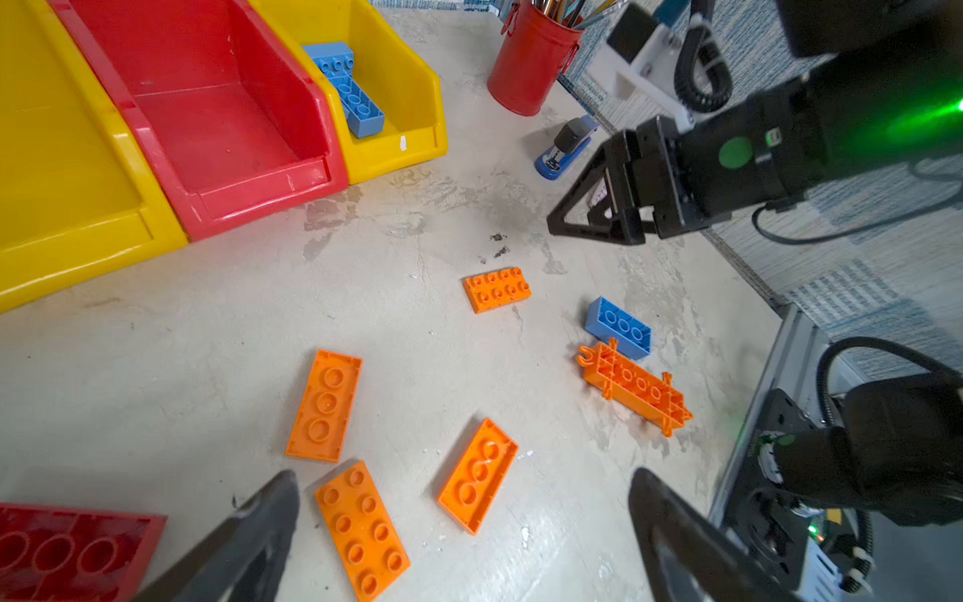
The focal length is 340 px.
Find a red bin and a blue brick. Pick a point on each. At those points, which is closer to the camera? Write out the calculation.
Red bin: pixel (539, 46), depth ≈ 43.4 cm
Blue brick: pixel (610, 322), depth ≈ 33.7 cm
Compare the depths: 33.7 < 43.4
Closer: blue brick
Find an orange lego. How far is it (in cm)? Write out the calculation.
Pixel: (466, 496)
Edges: (458, 463), (499, 487)
Size in pixels = √((499 − 458)² + (487 − 463)²) = 48 px
Actual size ≈ 3.3 cm
Depth = focal length × actual size ÷ size in pixels = 340 × 3.3 ÷ 48 = 23.4 cm
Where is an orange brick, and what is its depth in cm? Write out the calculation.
Pixel: (316, 442)
Edges: (302, 401), (350, 413)
Size in pixels = √((350 − 302)² + (413 − 401)²) = 49 px
Actual size ≈ 3.2 cm
Depth = focal length × actual size ÷ size in pixels = 340 × 3.2 ÷ 49 = 22.2 cm
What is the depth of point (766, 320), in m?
0.48
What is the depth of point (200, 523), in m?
0.18
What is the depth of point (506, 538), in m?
0.23
